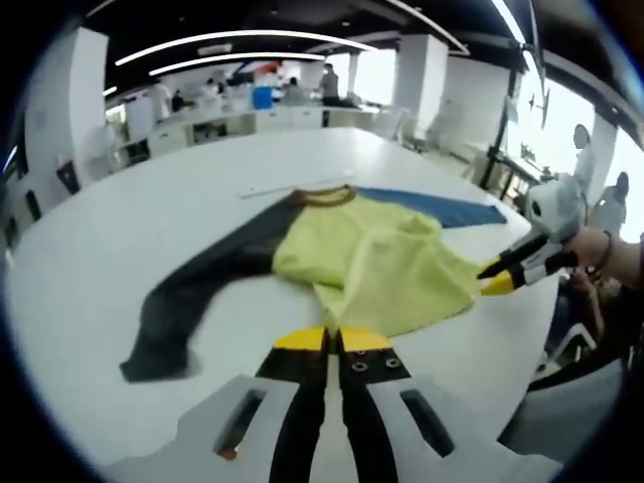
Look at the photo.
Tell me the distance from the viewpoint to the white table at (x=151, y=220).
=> 33.4 cm
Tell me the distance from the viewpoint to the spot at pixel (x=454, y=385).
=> 15.8 cm
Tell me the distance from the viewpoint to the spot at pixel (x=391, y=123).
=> 229.4 cm
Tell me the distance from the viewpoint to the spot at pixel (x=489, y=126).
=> 304.8 cm
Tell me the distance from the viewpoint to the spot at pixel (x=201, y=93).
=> 409.8 cm
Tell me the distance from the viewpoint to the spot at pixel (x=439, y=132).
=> 300.9 cm
